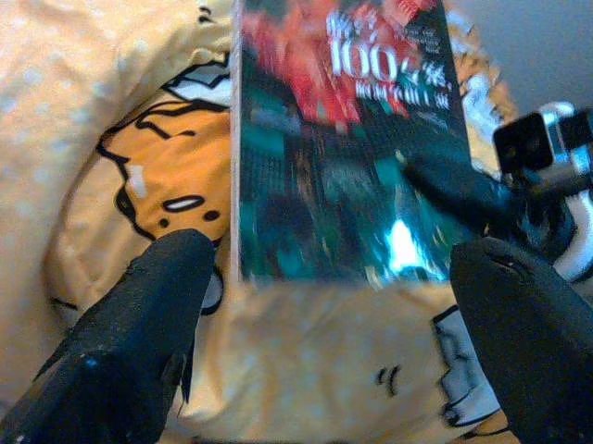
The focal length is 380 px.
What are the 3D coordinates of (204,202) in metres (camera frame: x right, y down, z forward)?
(-0.069, -0.016, 0.273)

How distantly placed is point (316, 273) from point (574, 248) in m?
0.152

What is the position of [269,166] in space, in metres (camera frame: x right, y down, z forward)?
(-0.016, -0.029, 0.193)

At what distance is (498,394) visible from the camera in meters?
0.079

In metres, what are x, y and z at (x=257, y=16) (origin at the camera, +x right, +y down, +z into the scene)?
(-0.024, -0.119, 0.214)

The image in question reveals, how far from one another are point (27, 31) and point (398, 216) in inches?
12.83

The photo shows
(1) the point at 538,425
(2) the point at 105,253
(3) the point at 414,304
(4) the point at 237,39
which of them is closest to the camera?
(1) the point at 538,425

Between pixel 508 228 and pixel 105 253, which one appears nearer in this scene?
pixel 508 228

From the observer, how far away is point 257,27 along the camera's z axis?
213mm

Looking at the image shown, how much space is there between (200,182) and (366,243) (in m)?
0.145

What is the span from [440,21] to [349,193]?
149mm

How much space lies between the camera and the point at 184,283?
0.267ft

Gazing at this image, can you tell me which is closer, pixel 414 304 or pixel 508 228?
pixel 508 228

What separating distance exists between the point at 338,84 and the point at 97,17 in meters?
0.243

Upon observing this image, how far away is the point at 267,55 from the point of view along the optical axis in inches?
8.28

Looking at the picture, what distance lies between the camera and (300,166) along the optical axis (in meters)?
0.198

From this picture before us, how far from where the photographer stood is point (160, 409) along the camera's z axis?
2.78 inches

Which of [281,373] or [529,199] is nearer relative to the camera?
[529,199]

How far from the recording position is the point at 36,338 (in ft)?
0.983

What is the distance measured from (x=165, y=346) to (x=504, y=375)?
0.068 m

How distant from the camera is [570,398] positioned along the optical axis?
0.195 feet

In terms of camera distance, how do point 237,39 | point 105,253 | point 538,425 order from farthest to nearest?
1. point 105,253
2. point 237,39
3. point 538,425

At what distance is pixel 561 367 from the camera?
2.42 inches
